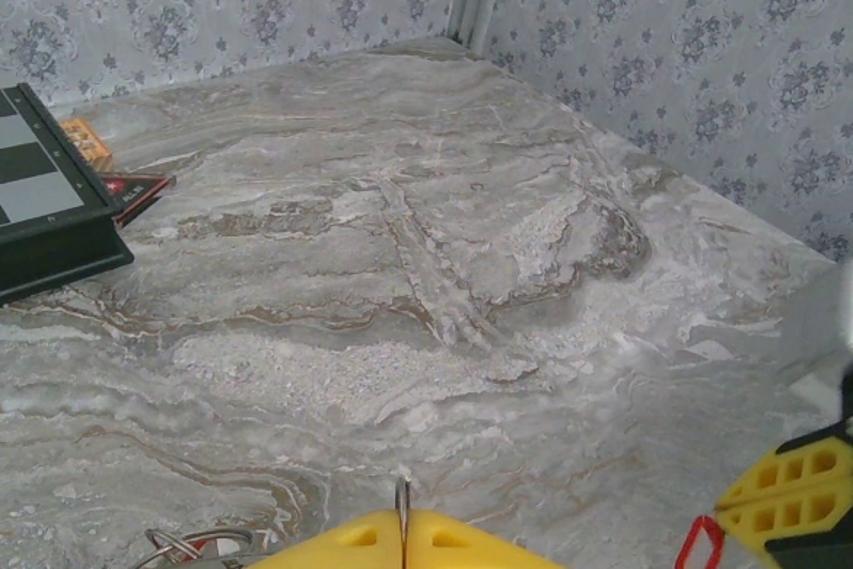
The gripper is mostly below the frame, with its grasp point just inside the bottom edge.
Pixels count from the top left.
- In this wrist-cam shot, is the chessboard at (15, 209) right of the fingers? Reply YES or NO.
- NO
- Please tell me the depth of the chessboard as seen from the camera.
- 336 mm
